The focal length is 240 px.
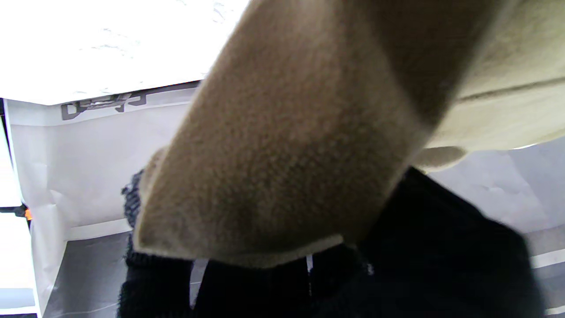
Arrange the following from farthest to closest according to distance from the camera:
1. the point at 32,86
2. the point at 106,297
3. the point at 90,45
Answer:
the point at 106,297 > the point at 32,86 > the point at 90,45

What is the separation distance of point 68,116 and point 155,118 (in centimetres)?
20.5

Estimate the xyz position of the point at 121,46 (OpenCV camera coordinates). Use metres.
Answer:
(-0.228, -0.172, 0.354)

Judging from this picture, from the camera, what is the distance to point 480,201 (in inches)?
24.59

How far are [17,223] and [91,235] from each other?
0.156 metres

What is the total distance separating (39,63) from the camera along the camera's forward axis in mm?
363

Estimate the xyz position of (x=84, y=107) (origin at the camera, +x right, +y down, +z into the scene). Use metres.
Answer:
(-0.468, -0.133, 0.584)

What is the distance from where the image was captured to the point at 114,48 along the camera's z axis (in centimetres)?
35.9

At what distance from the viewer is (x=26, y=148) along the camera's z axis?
0.532 m

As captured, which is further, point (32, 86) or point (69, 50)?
point (32, 86)

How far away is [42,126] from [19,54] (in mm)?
309

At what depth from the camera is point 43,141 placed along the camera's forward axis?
0.561 metres

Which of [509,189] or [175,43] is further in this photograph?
[509,189]

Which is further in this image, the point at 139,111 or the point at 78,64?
the point at 139,111

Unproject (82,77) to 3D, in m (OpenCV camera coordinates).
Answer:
(-0.359, -0.157, 0.445)

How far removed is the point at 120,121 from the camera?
59.3 centimetres

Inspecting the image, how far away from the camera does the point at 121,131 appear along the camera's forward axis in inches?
23.33

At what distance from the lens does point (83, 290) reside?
0.568 m

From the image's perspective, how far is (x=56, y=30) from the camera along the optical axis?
291 millimetres

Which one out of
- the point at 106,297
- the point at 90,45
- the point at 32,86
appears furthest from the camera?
the point at 106,297

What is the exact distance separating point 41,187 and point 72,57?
0.376 meters

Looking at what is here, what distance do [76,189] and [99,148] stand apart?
11.3cm

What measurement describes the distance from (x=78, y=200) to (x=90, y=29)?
0.451m
